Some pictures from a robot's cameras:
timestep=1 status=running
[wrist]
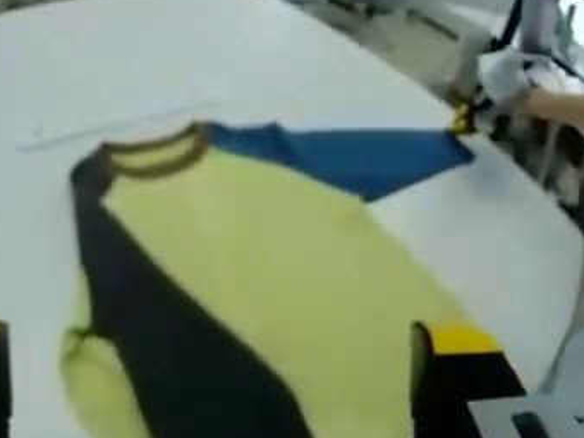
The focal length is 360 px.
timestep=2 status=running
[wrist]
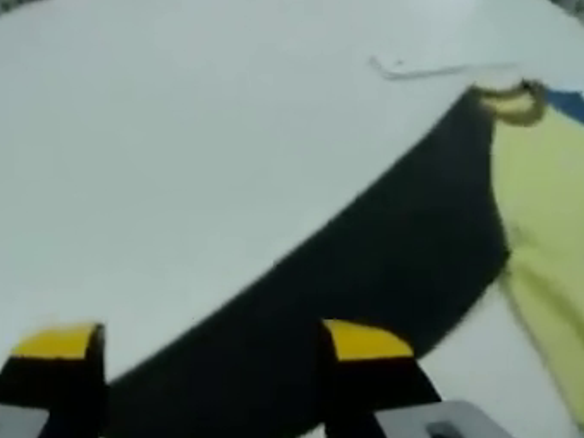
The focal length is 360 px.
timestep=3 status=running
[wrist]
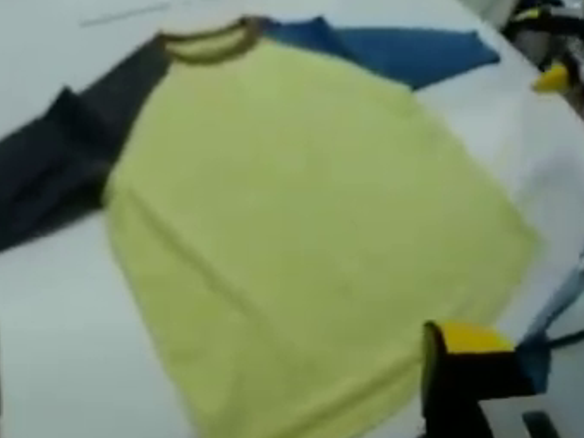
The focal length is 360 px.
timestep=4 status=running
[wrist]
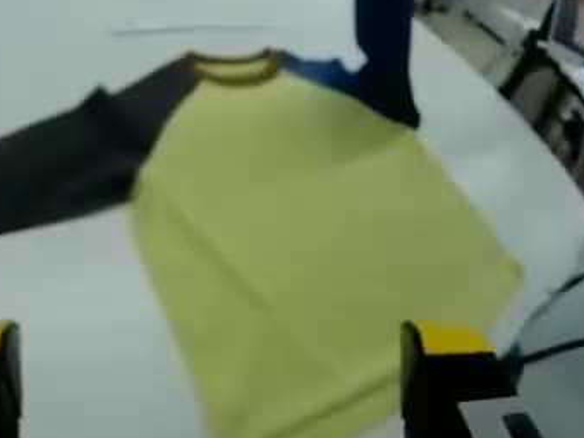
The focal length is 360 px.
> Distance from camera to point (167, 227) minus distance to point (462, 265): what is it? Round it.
-0.08 m
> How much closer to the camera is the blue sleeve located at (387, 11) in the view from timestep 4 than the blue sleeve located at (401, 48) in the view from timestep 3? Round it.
0.12 m
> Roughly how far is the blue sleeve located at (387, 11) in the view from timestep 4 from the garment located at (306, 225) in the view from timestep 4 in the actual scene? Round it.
0.25 m
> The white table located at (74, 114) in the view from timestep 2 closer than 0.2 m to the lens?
no
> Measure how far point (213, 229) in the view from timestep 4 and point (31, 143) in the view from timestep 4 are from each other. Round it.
0.20 m
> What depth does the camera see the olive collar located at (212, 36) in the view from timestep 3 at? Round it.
0.39 m
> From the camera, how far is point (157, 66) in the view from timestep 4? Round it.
0.40 m
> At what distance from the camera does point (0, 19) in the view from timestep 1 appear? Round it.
0.56 m
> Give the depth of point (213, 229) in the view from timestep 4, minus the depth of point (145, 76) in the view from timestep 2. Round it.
-0.10 m
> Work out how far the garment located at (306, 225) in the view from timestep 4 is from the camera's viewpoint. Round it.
0.32 m
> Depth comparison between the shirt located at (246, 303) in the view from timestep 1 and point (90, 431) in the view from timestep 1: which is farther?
the shirt located at (246, 303) in the view from timestep 1
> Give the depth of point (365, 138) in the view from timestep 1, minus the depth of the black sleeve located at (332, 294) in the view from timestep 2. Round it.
0.28 m
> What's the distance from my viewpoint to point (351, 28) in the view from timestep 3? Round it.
0.47 m
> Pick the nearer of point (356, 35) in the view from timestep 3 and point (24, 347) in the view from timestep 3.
point (24, 347) in the view from timestep 3
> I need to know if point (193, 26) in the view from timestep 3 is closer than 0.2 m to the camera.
no
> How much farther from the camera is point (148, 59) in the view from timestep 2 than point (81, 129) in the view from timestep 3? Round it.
0.12 m
